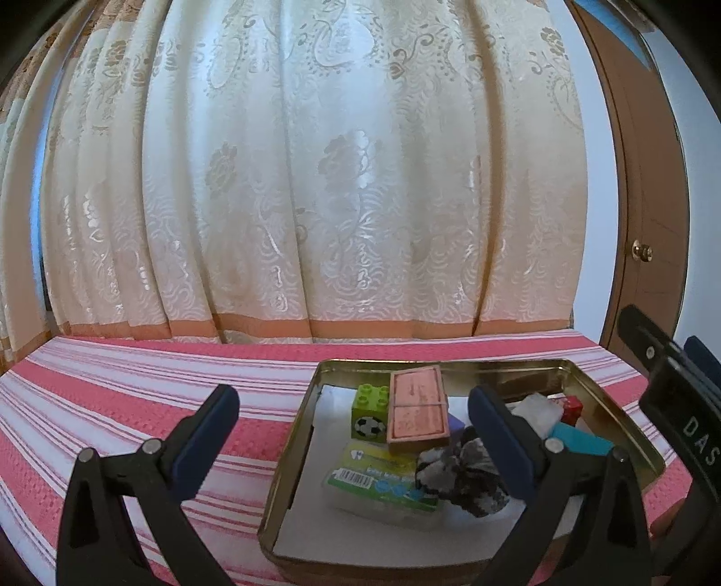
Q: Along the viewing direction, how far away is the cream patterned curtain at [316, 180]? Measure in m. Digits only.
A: 0.346
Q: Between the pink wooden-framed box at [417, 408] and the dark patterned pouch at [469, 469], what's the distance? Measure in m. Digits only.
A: 0.069
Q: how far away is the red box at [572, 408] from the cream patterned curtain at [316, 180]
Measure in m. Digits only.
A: 0.404
